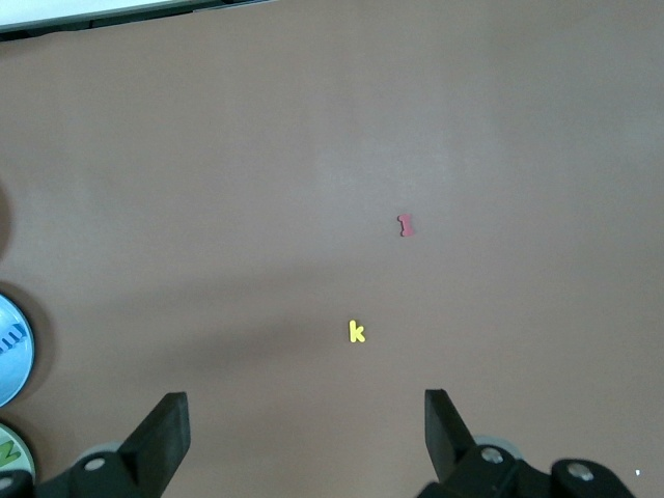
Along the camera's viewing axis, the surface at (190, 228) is 594 mm out.
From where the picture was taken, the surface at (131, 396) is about 612 mm away.
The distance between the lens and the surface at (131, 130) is 582 mm.
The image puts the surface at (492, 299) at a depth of 610 mm.
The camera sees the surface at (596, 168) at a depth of 598 mm.
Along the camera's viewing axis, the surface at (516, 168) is 595 mm out.
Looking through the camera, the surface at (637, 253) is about 608 mm away.
